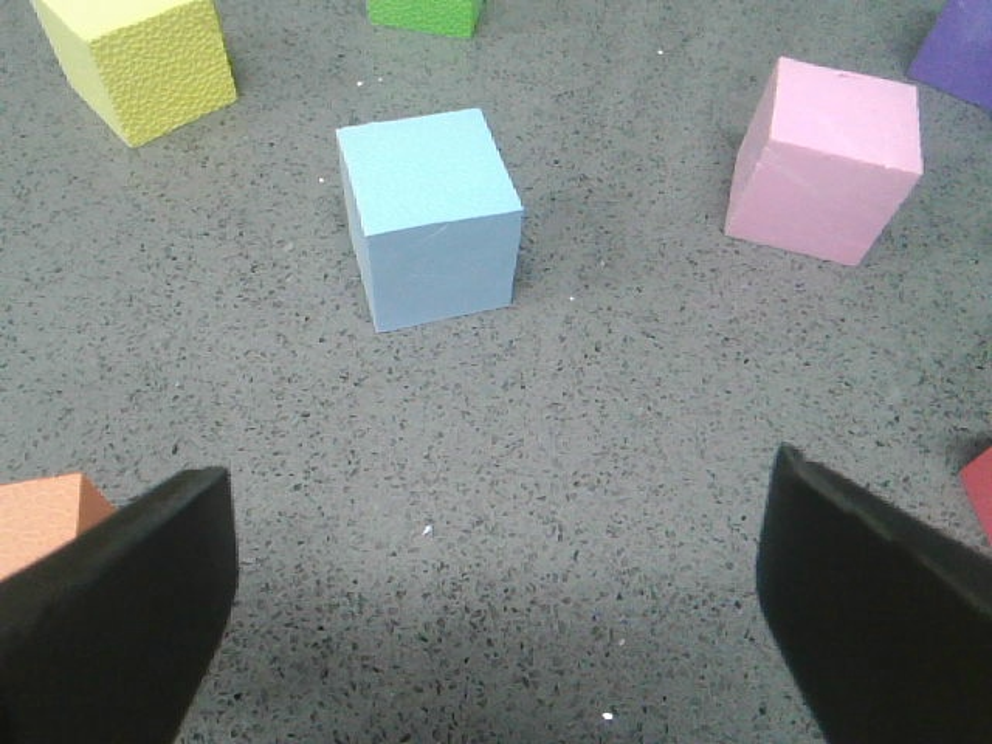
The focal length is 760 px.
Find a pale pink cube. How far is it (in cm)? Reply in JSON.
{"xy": [828, 158], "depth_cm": 31.5}
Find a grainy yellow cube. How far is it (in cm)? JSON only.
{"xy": [146, 61], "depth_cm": 34.8}
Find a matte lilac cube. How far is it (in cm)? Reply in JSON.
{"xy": [952, 62], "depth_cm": 42.5}
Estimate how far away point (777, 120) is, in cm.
32.1
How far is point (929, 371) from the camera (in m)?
0.33
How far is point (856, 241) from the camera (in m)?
0.34
